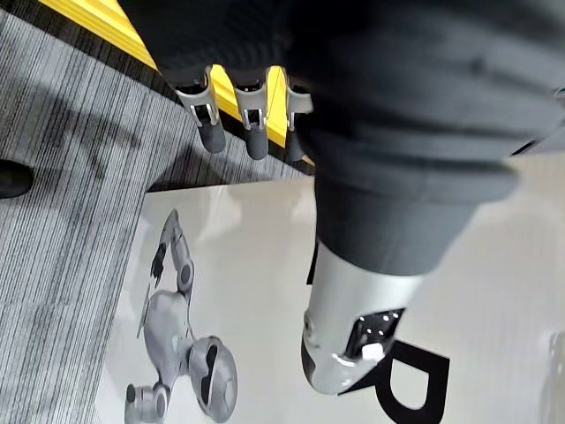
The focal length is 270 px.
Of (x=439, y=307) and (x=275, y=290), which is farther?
(x=275, y=290)

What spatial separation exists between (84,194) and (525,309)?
24.97 inches

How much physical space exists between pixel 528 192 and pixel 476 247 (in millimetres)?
38

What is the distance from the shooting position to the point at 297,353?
0.212m

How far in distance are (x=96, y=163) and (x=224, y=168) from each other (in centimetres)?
28.1

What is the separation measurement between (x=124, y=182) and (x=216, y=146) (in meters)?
0.480

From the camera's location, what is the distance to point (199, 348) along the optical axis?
0.303 meters

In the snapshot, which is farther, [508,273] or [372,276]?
[508,273]

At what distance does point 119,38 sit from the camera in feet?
1.344

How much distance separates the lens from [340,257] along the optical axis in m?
0.073

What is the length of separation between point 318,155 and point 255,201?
0.240 meters

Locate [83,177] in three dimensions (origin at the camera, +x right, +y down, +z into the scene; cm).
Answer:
(-39.2, -7.8, 50.3)

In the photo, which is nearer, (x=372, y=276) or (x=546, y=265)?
(x=372, y=276)

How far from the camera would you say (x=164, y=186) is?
605 millimetres

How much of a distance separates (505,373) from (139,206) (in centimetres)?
62.3

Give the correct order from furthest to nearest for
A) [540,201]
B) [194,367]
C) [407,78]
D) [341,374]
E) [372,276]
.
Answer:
[194,367]
[540,201]
[341,374]
[372,276]
[407,78]

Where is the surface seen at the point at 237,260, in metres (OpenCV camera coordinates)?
(-0.059, 0.046, 0.296)

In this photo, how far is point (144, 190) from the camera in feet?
1.888

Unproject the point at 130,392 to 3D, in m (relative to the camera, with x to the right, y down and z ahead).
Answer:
(-0.245, 0.266, 0.405)

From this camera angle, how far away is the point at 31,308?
453 mm

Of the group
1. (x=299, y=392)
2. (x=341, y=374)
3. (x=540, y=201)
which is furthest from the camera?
(x=299, y=392)

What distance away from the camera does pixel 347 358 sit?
0.095m

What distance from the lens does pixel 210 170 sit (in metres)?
0.680
